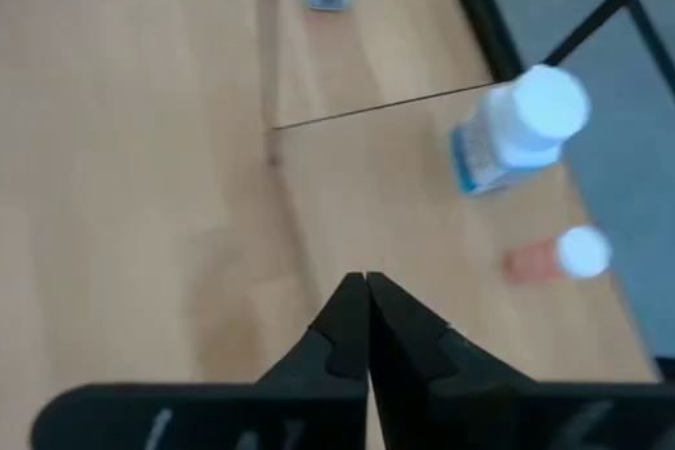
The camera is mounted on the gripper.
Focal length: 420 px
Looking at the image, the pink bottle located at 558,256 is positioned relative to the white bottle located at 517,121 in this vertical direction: down.
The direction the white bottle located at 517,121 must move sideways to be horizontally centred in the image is left.
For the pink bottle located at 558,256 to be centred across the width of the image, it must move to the left.
